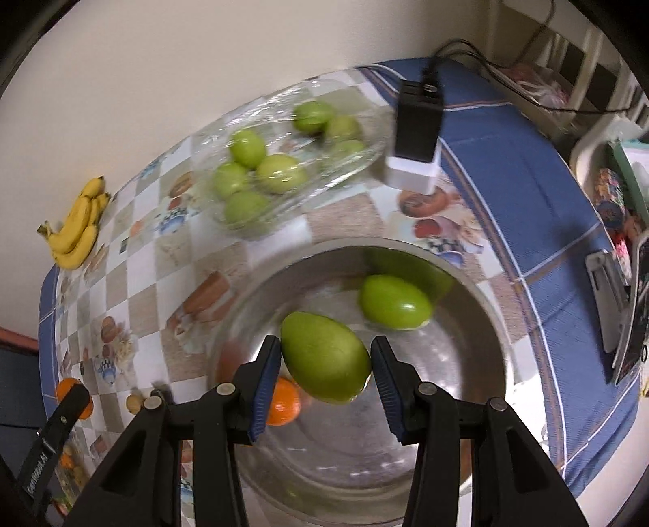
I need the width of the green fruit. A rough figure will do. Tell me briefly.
The green fruit is approximately 54 mm in width.
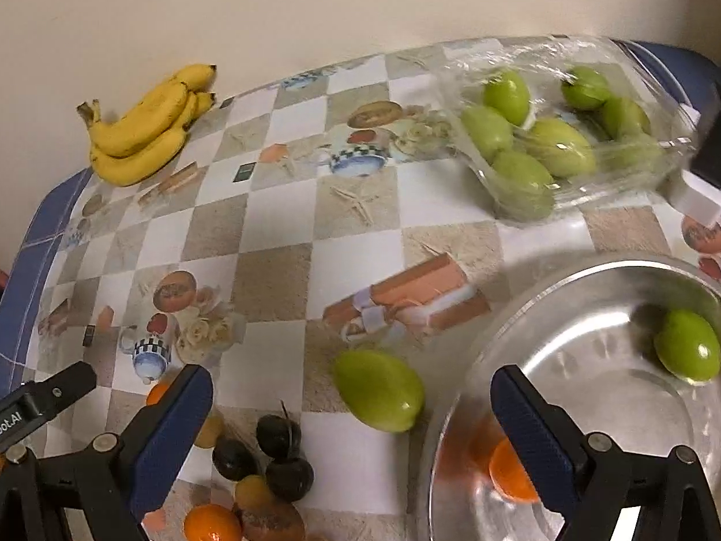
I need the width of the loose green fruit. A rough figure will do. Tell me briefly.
The loose green fruit is approximately 38 mm in width.
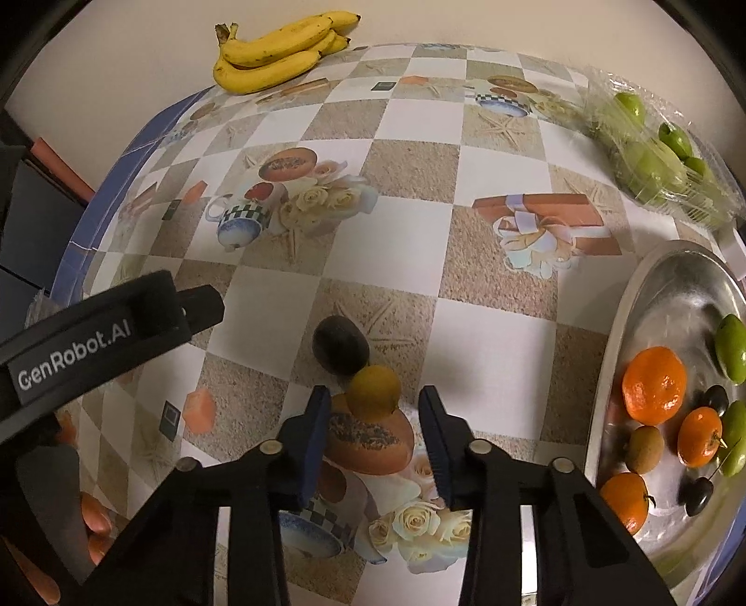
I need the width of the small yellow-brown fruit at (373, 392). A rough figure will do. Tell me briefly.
The small yellow-brown fruit at (373, 392) is approximately 26 mm in width.
